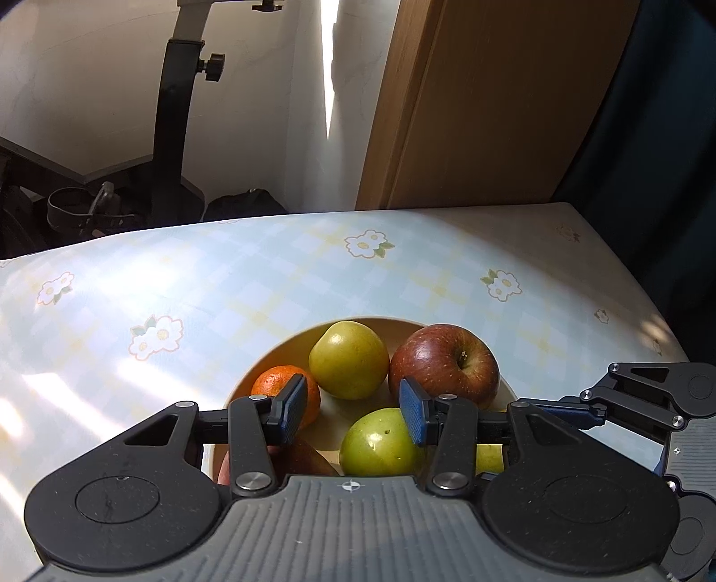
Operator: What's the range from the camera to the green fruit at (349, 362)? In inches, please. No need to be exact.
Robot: About 7 inches from the camera.
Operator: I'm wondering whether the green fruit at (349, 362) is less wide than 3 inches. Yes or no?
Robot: Yes.
